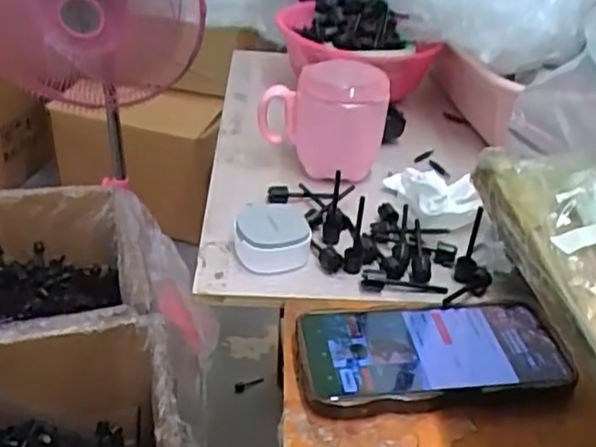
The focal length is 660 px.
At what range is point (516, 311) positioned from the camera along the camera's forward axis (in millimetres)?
441

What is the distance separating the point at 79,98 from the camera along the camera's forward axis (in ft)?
3.395

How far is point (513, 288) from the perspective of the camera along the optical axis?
0.469m

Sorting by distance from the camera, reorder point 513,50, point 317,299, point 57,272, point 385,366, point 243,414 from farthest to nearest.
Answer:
point 243,414 > point 57,272 > point 513,50 > point 317,299 > point 385,366

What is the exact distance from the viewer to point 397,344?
0.405 metres

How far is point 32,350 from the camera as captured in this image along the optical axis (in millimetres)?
781

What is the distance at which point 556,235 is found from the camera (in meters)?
0.293

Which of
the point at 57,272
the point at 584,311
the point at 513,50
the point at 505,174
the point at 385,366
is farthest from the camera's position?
the point at 57,272

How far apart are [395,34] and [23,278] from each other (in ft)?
2.161

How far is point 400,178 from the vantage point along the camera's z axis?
0.580m

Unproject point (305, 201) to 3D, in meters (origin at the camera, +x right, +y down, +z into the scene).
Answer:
(0.006, -0.019, 0.554)

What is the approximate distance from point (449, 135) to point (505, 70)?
0.091 m

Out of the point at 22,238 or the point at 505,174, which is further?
the point at 22,238

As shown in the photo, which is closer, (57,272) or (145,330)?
(145,330)

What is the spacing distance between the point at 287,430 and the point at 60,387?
21.20 inches

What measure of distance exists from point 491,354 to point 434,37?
1.299 ft

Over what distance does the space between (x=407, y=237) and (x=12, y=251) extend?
0.765m

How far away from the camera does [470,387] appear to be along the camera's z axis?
386 mm

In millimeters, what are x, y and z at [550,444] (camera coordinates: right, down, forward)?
(141, 124, 362)

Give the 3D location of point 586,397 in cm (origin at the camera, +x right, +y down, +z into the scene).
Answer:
(17.1, 10.3, 38.3)

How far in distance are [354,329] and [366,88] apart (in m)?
0.213

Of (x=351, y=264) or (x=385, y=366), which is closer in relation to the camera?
(x=385, y=366)

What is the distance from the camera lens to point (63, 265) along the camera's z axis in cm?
107.7
